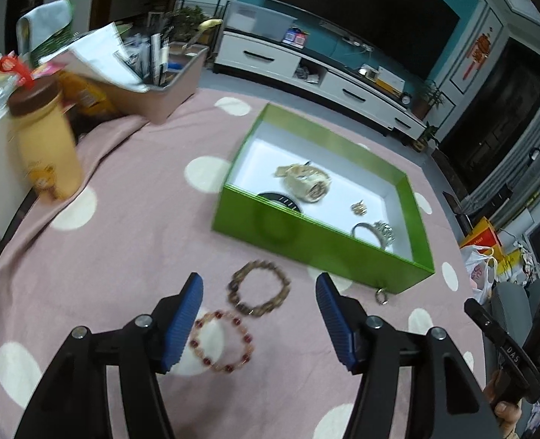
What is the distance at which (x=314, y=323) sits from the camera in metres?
0.23

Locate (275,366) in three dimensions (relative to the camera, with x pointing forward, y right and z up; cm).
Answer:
(18.7, 0.7, -13.8)

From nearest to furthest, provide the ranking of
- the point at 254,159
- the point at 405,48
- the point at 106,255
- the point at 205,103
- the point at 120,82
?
the point at 106,255 < the point at 120,82 < the point at 254,159 < the point at 205,103 < the point at 405,48

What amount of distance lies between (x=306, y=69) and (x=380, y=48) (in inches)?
30.23

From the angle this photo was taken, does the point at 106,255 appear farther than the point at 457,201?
No

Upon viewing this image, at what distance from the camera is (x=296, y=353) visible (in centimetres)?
20.1

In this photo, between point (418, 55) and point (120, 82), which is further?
point (418, 55)

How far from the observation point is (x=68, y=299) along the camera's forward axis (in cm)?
14.4

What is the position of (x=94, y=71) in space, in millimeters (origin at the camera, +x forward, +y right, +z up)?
(172, -205, 176)

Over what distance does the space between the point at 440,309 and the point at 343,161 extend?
32.1cm

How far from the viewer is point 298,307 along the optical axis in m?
0.23

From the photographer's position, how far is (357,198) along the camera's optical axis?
0.38 metres

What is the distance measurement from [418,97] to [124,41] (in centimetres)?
252.1

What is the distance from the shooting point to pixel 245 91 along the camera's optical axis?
1461mm

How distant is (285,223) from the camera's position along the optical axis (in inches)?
8.44

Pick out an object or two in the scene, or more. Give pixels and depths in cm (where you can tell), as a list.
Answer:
- red bead bracelet [222,342]
- brown bead bracelet [258,290]
- yellow bottle [47,147]
- small gold ornament [359,208]: 35.0 cm
- cream watch [307,183]: 30.1 cm
- black band [283,201]

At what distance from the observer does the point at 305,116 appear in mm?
489

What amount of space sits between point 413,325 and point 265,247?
0.25 meters
